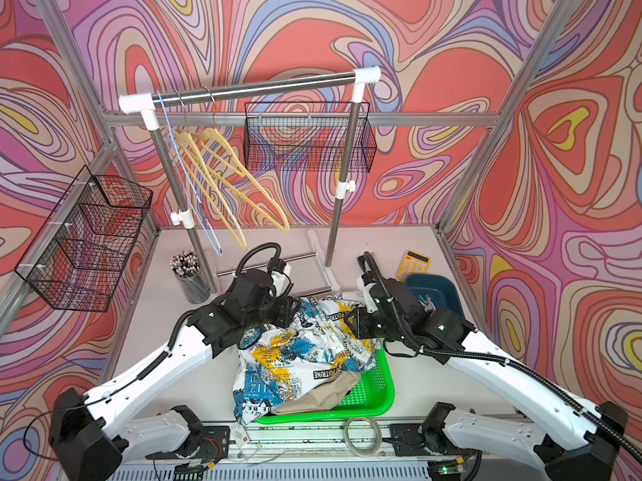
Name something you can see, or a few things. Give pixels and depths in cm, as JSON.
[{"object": "clear tape roll", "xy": [348, 443], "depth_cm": 73.2}, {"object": "yellow calculator", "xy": [412, 262], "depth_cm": 109.1}]
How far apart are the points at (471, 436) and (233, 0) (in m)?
1.089
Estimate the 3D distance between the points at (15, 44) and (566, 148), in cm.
123.3
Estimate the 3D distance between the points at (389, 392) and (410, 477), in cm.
19.3
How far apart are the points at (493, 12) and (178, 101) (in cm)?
79.8
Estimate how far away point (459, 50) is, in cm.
79.2
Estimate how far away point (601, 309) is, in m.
0.632
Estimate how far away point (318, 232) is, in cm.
116.4
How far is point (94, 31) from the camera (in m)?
0.751
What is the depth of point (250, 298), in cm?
55.7
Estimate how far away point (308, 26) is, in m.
0.761
